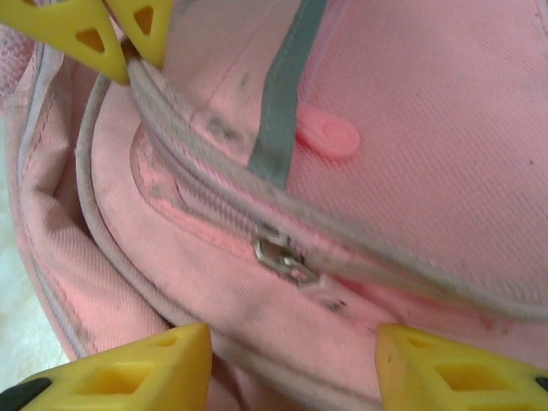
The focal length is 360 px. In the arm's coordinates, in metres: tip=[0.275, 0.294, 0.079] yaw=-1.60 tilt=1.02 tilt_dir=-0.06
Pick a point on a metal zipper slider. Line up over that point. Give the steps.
Metal zipper slider: pixel (273, 252)
Going straight down, the gripper lands at: (294, 344)
Offset right in the image: about -0.006 m
Offset up in the image: about 0.017 m
Image right, in the arm's axes = (cos(yaw), sin(yaw)) = (cos(-1.60), sin(-1.60)) = (-0.029, -1.000)
Image up, in the arm's axes = (-sin(yaw), cos(yaw)) = (1.000, -0.029)
Move = offset right * image right + offset up * image up = -0.006 * (-0.029, -1.000) + 0.017 * (1.000, -0.029) = (0.017, 0.006) m
Goal = tip + move = (0.275, 0.294) + (0.017, 0.006) = (0.292, 0.300) m
Distance to move = sqrt(0.017^2 + 0.006^2) = 0.018 m
Lined up to begin with (within 0.02 m)? 0.018 < 0.02, so yes
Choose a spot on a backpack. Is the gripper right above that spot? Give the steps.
Backpack: pixel (346, 158)
Going straight down, the gripper lands at: (294, 344)
Offset right in the image: about 0.016 m
Offset up in the image: about 0.051 m
Image right, in the arm's axes = (cos(yaw), sin(yaw)) = (cos(-1.60), sin(-1.60)) = (-0.029, -1.000)
Image up, in the arm's axes = (-sin(yaw), cos(yaw)) = (1.000, -0.029)
Move = offset right * image right + offset up * image up = 0.016 * (-0.029, -1.000) + 0.051 * (1.000, -0.029) = (0.051, -0.017) m
Goal = tip + move = (0.275, 0.294) + (0.051, -0.017) = (0.326, 0.277) m
Distance to move = sqrt(0.051^2 + (-0.017)^2) = 0.054 m
Lined up (within 0.02 m)? 0.054 >= 0.02, so no
